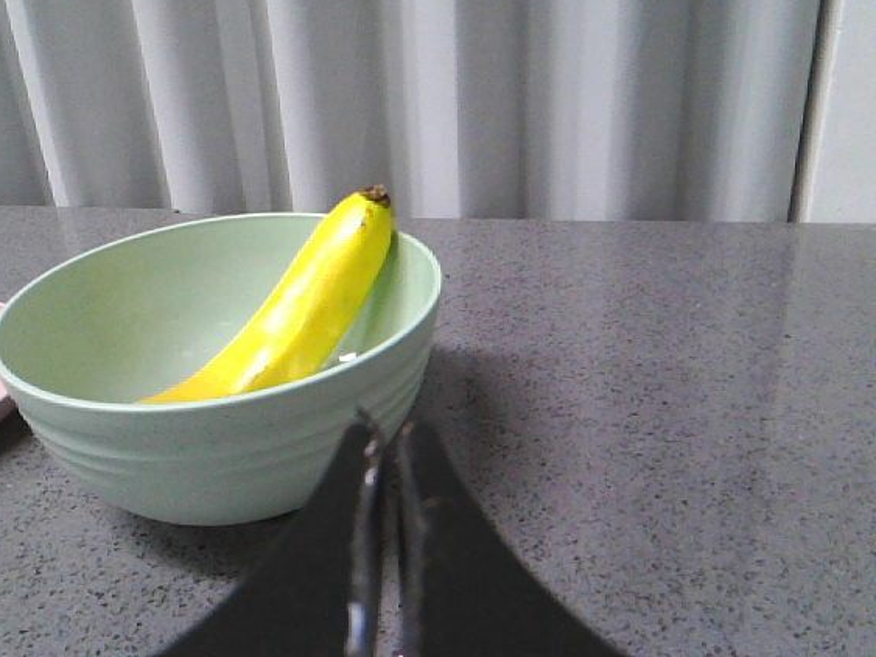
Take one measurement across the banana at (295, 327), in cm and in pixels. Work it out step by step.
Actual span: about 4.2 cm
Edges: (266, 298), (326, 358)
Apparent span = sqrt((326 - 266)^2 + (358 - 298)^2) = 85 px
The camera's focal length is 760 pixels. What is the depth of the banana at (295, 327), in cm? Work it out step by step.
Depth = focal length * actual span / apparent span = 760 * 4.2 / 85 = 37.6 cm
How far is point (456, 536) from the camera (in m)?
0.08
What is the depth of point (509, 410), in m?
0.41
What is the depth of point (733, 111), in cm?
61.8
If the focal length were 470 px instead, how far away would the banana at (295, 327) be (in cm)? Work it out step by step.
Depth = focal length * actual span / apparent span = 470 * 4.2 / 85 = 23.2 cm
